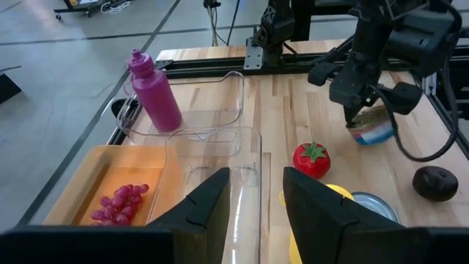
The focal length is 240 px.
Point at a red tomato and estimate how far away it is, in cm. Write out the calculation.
Position in the image: (311, 158)
Opposite edges: (296, 149), (329, 169)
Span in the image = √((329 − 296)² + (169 − 149)²) = 39 px
Actual span ≈ 6.7 cm
Depth = focal length × actual span / span in the image = 240 × 6.7 / 39 = 41.2 cm
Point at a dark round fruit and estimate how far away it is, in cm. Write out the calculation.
Position in the image: (435, 184)
Opposite edges: (430, 200), (440, 167)
Span in the image = √((440 − 430)² + (200 − 167)²) = 34 px
Actual span ≈ 5.6 cm
Depth = focal length × actual span / span in the image = 240 × 5.6 / 34 = 39.5 cm
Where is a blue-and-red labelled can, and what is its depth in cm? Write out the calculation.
Position in the image: (370, 129)
Opposite edges: (363, 111), (375, 143)
Span in the image = √((375 − 363)² + (143 − 111)²) = 34 px
Actual span ≈ 6.7 cm
Depth = focal length × actual span / span in the image = 240 × 6.7 / 34 = 47.3 cm
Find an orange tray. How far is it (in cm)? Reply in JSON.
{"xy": [116, 166], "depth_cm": 52.2}
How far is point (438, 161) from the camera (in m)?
0.44
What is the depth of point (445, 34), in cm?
30.3
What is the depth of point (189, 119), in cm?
60.4
